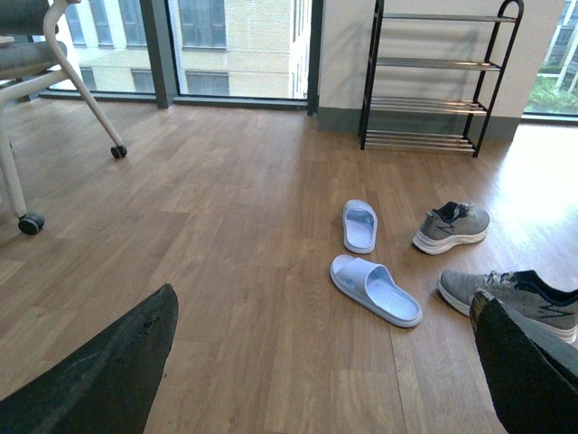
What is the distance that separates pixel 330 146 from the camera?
1.60 m

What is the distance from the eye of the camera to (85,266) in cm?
87.0

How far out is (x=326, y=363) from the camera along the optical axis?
654 millimetres

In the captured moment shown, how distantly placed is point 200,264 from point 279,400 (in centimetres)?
40.0

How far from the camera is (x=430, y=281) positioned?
84.0 cm

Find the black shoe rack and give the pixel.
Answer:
[435,75]

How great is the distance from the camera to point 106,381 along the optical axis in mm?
68

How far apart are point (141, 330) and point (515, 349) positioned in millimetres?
83

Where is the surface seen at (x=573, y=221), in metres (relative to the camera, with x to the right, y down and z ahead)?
(0.865, -0.004, 1.085)

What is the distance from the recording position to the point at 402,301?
77.2cm

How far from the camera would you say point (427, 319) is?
74.8 centimetres

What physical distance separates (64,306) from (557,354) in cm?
87.5

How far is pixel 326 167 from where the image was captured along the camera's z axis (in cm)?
140.5

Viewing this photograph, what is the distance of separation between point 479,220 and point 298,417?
73.1cm

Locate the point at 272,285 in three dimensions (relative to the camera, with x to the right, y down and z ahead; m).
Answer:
(-0.037, 0.143, 0.821)

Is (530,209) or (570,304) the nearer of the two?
(570,304)

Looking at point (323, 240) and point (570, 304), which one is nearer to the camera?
point (570, 304)
